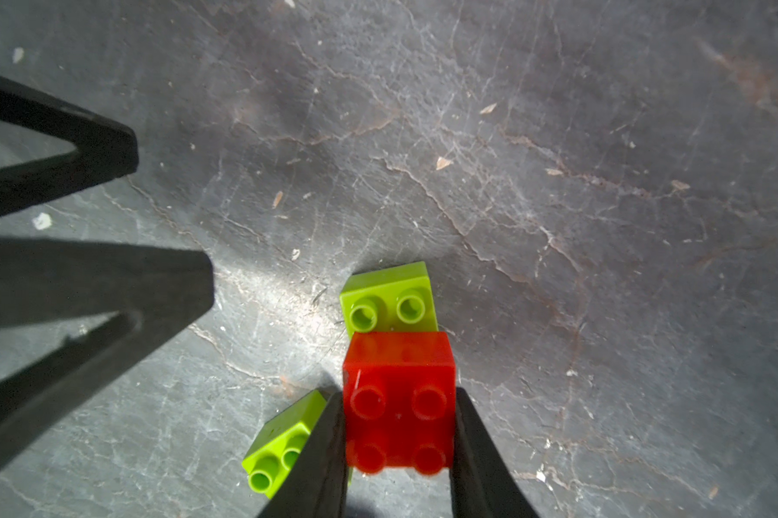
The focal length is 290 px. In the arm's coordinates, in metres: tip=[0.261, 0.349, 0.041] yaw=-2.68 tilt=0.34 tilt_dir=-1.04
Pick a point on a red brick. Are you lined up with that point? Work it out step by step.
Red brick: pixel (398, 364)
Where the gripper would land: (398, 418)
Gap right in the picture ≈ 0.000 m
Gap up in the picture ≈ 0.022 m
Picture right, in the arm's axes = (cos(yaw), sin(yaw)) = (cos(-2.68), sin(-2.68)) = (-0.895, -0.445)
Picture up, in the arm's axes = (-sin(yaw), cos(yaw)) = (0.445, -0.895)
Move = gap right × picture right + gap up × picture up = 0.000 × (-0.895, -0.445) + 0.022 × (0.445, -0.895) = (0.010, -0.020) m
New position = tip + move = (0.261, 0.349) + (0.010, -0.020) = (0.271, 0.329) m
Distance to move = √(0.010² + (-0.020)²) = 0.022 m
Lined up (within 0.02 m)? 0.022 ≥ 0.02, so no
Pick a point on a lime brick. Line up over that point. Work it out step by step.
Lime brick: pixel (390, 296)
Where the gripper would land: (398, 418)
Gap right in the picture ≈ -0.004 m
Gap up in the picture ≈ 0.035 m
Picture right, in the arm's axes = (cos(yaw), sin(yaw)) = (cos(-2.68), sin(-2.68)) = (-0.895, -0.445)
Picture up, in the arm's axes = (-sin(yaw), cos(yaw)) = (0.445, -0.895)
Move = gap right × picture right + gap up × picture up = -0.004 × (-0.895, -0.445) + 0.035 × (0.445, -0.895) = (0.019, -0.030) m
New position = tip + move = (0.261, 0.349) + (0.019, -0.030) = (0.280, 0.319) m
Distance to move = √(0.019² + (-0.030)²) = 0.036 m
Lined up before the move (within 0.02 m)? 0.036 ≥ 0.02, so no
